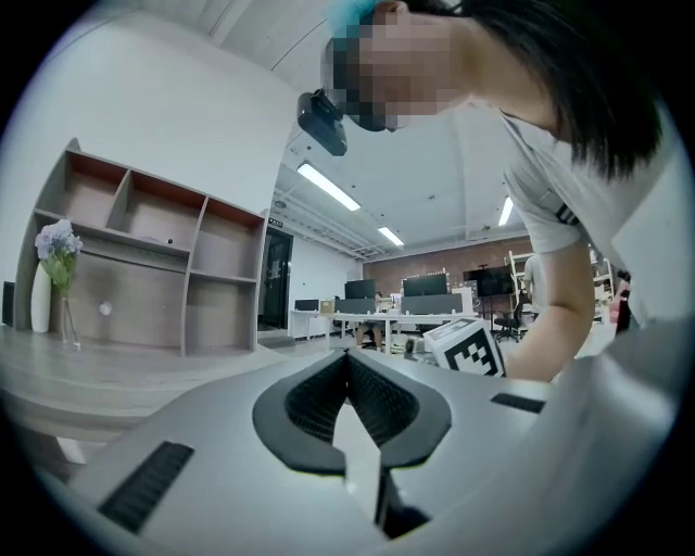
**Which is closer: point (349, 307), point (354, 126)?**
point (354, 126)

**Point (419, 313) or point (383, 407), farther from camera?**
point (419, 313)

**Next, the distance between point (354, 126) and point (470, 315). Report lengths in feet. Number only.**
9

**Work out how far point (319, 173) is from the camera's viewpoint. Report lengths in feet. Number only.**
6

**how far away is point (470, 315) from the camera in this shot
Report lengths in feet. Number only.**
5

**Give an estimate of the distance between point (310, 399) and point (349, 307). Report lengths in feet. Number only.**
9

